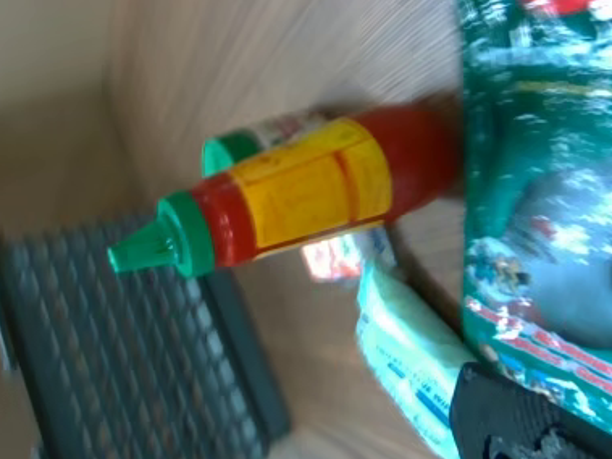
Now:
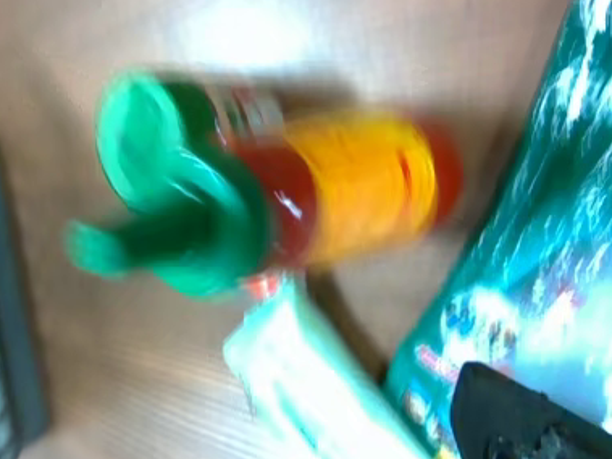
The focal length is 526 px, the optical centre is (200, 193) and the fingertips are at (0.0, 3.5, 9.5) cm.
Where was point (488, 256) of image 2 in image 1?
[480, 207]
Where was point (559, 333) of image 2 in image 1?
[551, 264]
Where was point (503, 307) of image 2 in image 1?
[505, 252]
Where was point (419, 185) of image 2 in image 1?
[363, 172]
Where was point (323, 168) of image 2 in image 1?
[255, 186]
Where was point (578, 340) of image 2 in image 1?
[567, 266]
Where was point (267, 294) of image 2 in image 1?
[358, 276]
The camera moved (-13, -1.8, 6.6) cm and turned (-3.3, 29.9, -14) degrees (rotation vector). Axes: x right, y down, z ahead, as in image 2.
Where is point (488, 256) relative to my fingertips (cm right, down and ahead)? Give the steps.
In image 1: (480, 207)
Lens distortion: small
Without the rotation = (480, 207) rotated by (3.3, -29.9, 14) degrees = (178, 204)
Disparity in x = 178 - 488 = -310 px
Pixels from centre = 178 - 200 = -22 px
Depth = (focal length * move right - pixels from centre * move ahead) / disparity = (526 * (-13) - (-22) * 6.6) / (-310) = (-6838 - (-145.2)) / (-310) = -6692.8 / (-310) = 21.6 cm
Right of the camera: about 12.0 cm
Down from the camera: about 2.6 cm
From the fingertips = (right, down, depth) - fingertips = (12.0, 2.6, 21.6) - (0.0, 3.5, 9.5) = (12.0, -0.9, 12.1) cm
Would closing now pinch that exact spot? no
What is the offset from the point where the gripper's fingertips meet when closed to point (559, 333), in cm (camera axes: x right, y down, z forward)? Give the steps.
In image 1: (551, 264)
Lens distortion: small
Without the rotation = (551, 264) rotated by (3.3, -29.9, 14) degrees = (218, 263)
Disparity in x = 218 - 559 = -341 px
Pixels from centre = 218 - 200 = 18 px
Depth = (focal length * move right - pixels from centre * move ahead) / disparity = (526 * (-13) - 18 * 6.6) / (-341) = (-6838 - 118.8) / (-341) = -6956.8 / (-341) = 20.4 cm
Right of the camera: about 14.1 cm
Down from the camera: about 5.5 cm
From the fingertips = (right, down, depth) - fingertips = (14.1, 5.5, 20.4) - (0.0, 3.5, 9.5) = (14.1, 2.0, 10.9) cm
Would closing now pinch that exact spot? no
